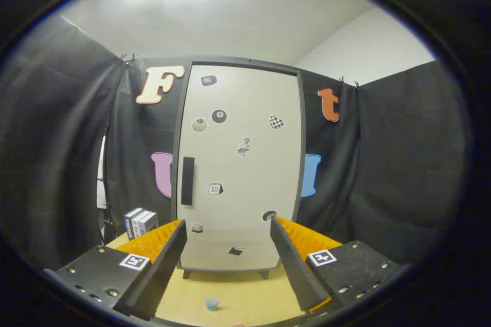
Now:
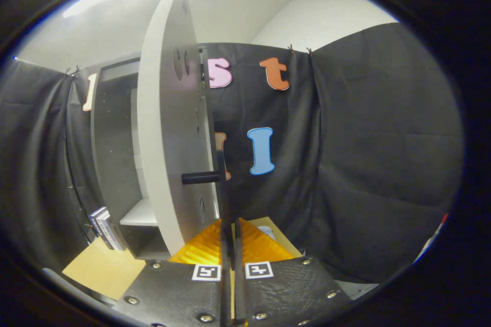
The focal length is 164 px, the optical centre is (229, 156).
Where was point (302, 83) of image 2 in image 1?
[349, 117]
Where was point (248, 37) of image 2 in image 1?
[292, 61]
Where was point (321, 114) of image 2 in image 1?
[361, 147]
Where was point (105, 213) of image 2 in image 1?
[142, 215]
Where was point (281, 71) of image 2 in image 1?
[334, 103]
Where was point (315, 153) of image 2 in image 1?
[351, 182]
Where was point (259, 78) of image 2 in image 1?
[315, 107]
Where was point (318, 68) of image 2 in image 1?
[363, 103]
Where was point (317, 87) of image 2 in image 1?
[360, 121]
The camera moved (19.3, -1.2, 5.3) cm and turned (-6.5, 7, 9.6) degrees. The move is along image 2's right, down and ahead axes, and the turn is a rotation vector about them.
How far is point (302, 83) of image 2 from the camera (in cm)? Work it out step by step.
Same point in image 1: (349, 117)
Lens distortion: too large to triangulate
Estimated depth ≈ 91.6 cm
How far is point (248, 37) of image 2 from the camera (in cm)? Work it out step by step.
Same point in image 1: (292, 61)
Lens distortion: too large to triangulate
Estimated depth ≈ 188.5 cm
